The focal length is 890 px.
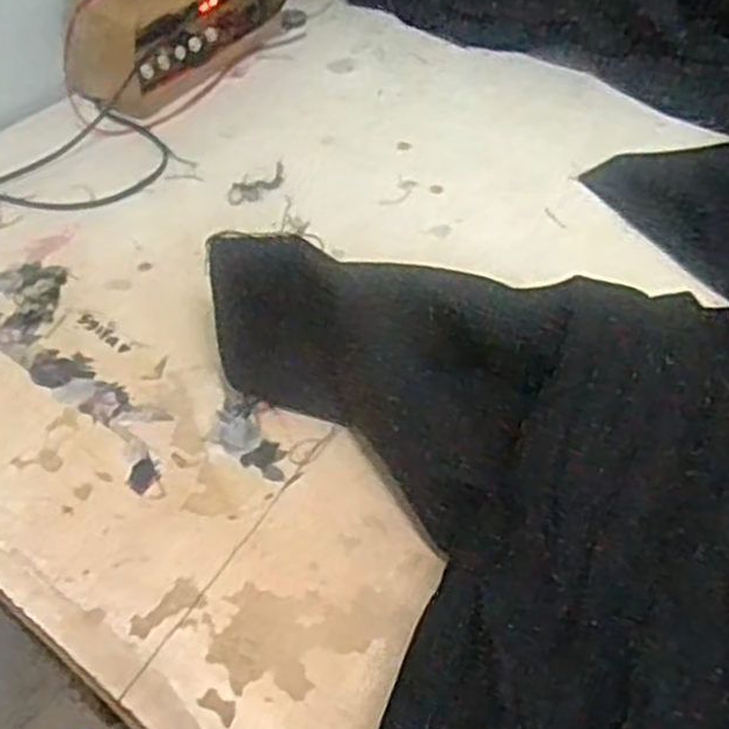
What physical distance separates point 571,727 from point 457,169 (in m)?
0.416

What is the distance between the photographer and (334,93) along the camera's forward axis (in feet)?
2.400

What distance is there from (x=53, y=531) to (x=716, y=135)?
52.1 centimetres

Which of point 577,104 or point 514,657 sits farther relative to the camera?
point 577,104

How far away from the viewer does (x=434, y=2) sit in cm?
81.4

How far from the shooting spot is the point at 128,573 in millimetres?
418

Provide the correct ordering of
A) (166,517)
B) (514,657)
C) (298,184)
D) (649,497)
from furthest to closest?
(298,184)
(166,517)
(649,497)
(514,657)

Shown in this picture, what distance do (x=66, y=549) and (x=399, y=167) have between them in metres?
0.370

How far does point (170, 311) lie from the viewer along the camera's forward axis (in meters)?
0.546

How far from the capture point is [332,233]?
0.600m

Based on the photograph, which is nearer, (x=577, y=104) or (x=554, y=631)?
(x=554, y=631)

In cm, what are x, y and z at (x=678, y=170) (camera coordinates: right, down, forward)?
(20.9, -13.0, 64.2)

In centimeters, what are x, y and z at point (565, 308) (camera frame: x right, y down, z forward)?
(10.0, -2.8, 47.2)

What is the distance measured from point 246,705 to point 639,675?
0.522 ft

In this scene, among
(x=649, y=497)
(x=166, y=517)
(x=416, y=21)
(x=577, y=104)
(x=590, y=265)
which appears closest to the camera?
(x=649, y=497)

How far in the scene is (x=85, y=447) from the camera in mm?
471

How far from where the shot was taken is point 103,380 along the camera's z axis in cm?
50.6

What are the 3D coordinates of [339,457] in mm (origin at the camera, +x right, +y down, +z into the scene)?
(-14, 49, 472)

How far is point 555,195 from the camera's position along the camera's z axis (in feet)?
2.068

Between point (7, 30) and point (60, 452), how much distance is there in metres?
0.383

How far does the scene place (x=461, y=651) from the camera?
0.358m

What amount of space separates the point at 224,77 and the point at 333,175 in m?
0.167

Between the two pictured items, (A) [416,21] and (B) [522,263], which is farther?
(A) [416,21]
